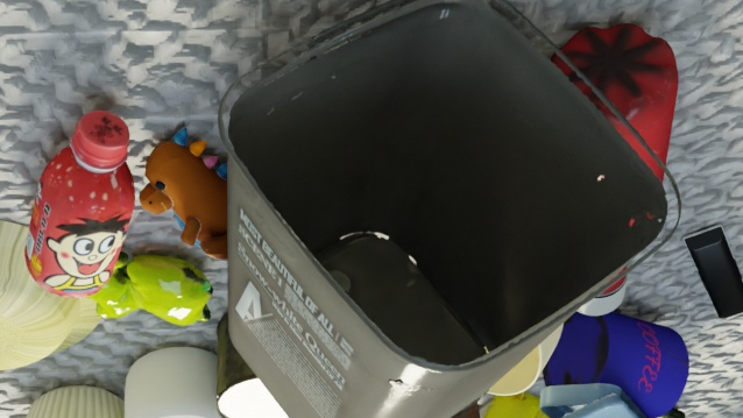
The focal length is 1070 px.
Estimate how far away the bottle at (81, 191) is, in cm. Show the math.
Opposite edges: (108, 111), (61, 295)
True size parallel to the image plane ≈ 12.1 cm
Apparent size = sqrt((108 - 61)^2 + (295 - 111)^2) = 190 px
Distance = focal length * true size / apparent size = 1070 * 12.1 / 190 = 68.1 cm
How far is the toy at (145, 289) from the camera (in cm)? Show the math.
Opposite edges: (91, 296), (208, 307)
True size parallel to the image plane ≈ 8.6 cm
Apparent size = sqrt((208 - 91)^2 + (307 - 296)^2) = 118 px
Distance = focal length * true size / apparent size = 1070 * 8.6 / 118 = 78.0 cm
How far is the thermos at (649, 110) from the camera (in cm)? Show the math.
Opposite edges: (590, 25), (612, 311)
True size parallel to the image plane ≈ 18.7 cm
Apparent size = sqrt((612 - 590)^2 + (311 - 25)^2) = 287 px
Distance = focal length * true size / apparent size = 1070 * 18.7 / 287 = 69.7 cm
